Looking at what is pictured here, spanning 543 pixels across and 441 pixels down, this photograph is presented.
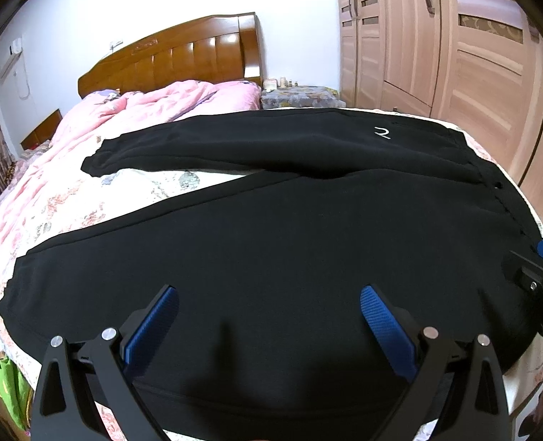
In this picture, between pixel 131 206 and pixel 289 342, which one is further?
pixel 131 206

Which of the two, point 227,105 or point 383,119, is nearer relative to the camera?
point 383,119

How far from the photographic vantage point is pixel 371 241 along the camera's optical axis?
0.177m

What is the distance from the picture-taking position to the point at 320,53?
4.194ft

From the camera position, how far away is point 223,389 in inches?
4.37

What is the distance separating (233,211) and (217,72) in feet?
4.955

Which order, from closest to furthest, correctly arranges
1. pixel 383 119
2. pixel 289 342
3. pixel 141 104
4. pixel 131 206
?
pixel 289 342 → pixel 131 206 → pixel 383 119 → pixel 141 104

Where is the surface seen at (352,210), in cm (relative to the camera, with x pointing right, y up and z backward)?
(7.7, 1.0, -20.1)

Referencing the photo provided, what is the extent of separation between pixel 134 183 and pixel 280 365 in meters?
0.325

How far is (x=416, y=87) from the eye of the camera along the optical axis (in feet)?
1.784

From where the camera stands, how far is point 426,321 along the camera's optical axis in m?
0.119

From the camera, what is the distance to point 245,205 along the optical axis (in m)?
0.227

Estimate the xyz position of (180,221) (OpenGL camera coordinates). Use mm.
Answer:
(-98, 0, -222)

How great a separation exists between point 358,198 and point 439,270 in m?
0.106

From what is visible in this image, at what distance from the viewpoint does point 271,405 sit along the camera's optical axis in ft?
0.336

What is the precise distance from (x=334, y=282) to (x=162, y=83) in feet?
5.850

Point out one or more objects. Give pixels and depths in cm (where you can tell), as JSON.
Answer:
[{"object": "glossy curved brown wooden headboard", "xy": [185, 51], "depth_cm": 115.1}, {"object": "wardrobe", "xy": [450, 61]}, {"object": "crumpled pink quilt", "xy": [135, 108], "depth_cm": 96.0}, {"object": "bed", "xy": [74, 204]}, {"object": "patterned cloth", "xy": [300, 97], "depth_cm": 122.8}]

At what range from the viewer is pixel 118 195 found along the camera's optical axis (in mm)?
284
